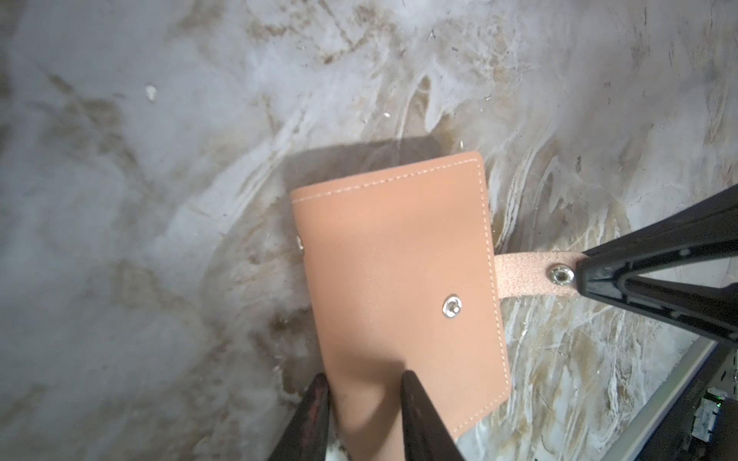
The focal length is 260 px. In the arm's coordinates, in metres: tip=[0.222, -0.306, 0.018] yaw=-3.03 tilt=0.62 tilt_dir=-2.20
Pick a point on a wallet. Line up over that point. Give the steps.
Wallet: pixel (408, 277)
Going straight down, the gripper lands at: (364, 386)
Gap right in the picture ≈ 0.011 m
Gap up in the picture ≈ 0.038 m
Picture right, in the arm's axes = (cos(yaw), sin(yaw)) = (cos(-3.03), sin(-3.03)) = (-0.994, -0.111)
Picture up, in the arm's axes = (-sin(yaw), cos(yaw)) = (0.111, -0.994)
Move = gap right × picture right + gap up × picture up = 0.011 × (-0.994, -0.111) + 0.038 × (0.111, -0.994) = (-0.007, -0.039) m
Goal = tip + move = (0.222, -0.306) + (-0.007, -0.039) = (0.215, -0.345) m
Distance to move = √((-0.007)² + (-0.039)²) = 0.040 m
Lined up to begin with (within 0.02 m)? 0.040 ≥ 0.02, so no
